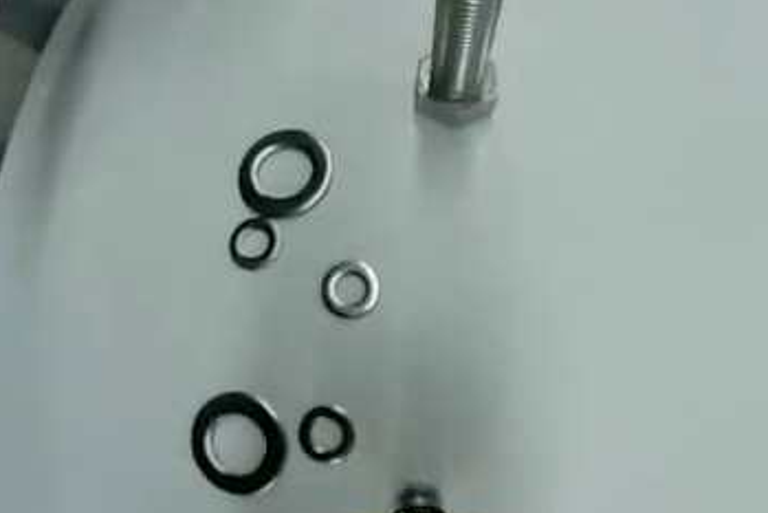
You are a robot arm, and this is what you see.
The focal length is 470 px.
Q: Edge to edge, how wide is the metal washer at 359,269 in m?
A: About 0.019 meters across.
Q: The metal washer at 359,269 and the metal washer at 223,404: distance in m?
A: Estimated: 0.066 meters.
